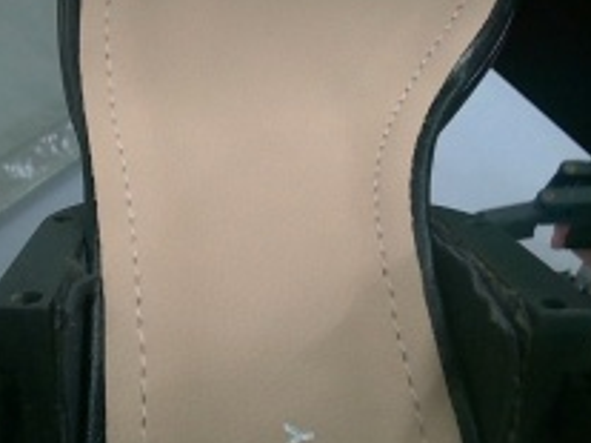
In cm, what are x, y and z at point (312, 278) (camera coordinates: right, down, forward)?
(0.2, 0.8, 9.1)

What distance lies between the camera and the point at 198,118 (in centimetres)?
9.7

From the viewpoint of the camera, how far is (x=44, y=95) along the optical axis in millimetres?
357

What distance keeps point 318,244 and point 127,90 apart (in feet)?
0.13

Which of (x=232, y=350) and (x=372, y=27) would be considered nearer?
(x=232, y=350)

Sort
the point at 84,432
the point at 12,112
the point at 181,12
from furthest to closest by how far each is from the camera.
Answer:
the point at 12,112
the point at 181,12
the point at 84,432

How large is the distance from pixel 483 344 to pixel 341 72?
4.8 cm

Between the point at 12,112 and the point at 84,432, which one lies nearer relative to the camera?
the point at 84,432

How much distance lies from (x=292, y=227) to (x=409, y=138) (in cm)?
2.4

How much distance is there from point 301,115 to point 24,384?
5.7 centimetres

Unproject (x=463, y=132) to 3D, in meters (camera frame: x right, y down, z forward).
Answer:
(0.129, -0.068, 0.507)

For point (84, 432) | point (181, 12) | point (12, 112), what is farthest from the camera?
point (12, 112)

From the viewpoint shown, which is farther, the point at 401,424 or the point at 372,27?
the point at 372,27

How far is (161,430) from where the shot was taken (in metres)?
0.08

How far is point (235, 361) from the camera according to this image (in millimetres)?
84

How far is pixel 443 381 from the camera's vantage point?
0.286 ft

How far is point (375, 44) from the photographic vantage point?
105 millimetres

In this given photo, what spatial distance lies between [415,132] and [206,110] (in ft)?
0.11

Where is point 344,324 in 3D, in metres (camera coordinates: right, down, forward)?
(0.007, 0.015, 0.089)

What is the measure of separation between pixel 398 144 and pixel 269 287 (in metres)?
0.03

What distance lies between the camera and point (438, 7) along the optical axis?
0.11 meters

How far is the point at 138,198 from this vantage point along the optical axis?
0.09m

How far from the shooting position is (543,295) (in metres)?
0.08
